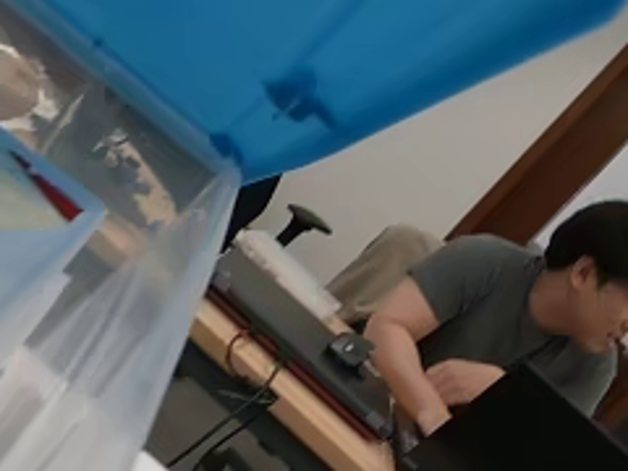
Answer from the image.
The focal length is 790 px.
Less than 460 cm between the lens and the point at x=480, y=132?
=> Yes.
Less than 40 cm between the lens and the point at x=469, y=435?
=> No.
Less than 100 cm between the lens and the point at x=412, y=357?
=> No.
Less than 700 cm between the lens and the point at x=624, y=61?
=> Yes.
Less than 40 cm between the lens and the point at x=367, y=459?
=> No.
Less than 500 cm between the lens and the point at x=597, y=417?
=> Yes.
